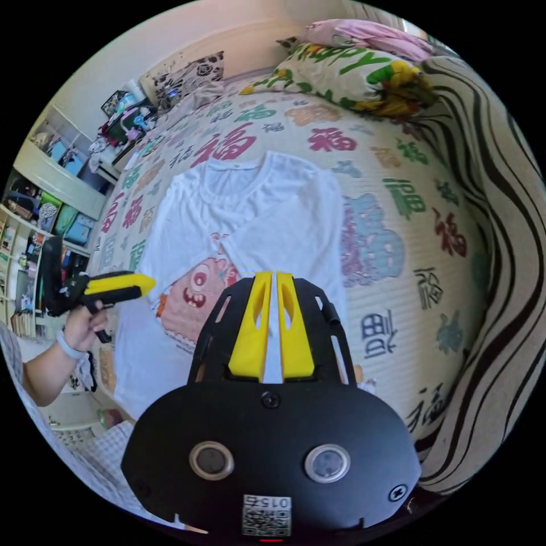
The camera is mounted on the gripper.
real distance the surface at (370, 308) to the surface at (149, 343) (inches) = 20.1
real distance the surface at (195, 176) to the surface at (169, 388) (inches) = 23.6
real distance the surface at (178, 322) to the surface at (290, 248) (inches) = 11.3
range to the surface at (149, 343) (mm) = 323
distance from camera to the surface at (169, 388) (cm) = 28.6
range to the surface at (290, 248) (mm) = 294
